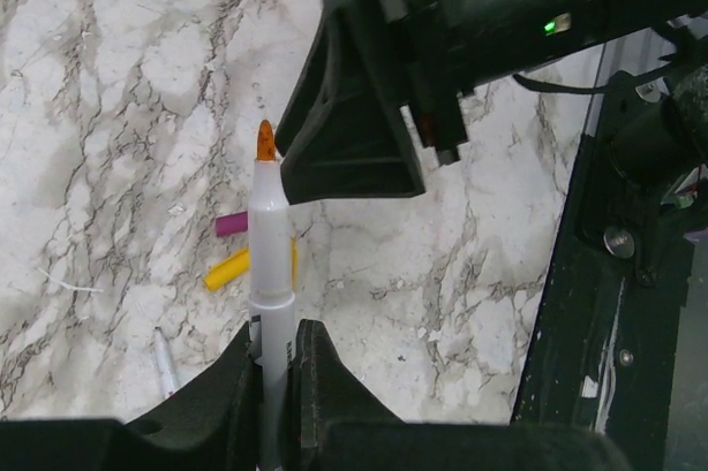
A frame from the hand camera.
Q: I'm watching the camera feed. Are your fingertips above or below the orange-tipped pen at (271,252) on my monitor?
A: Below.
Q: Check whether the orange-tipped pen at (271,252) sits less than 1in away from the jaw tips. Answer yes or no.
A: No.
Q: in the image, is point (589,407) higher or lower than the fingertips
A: Lower.
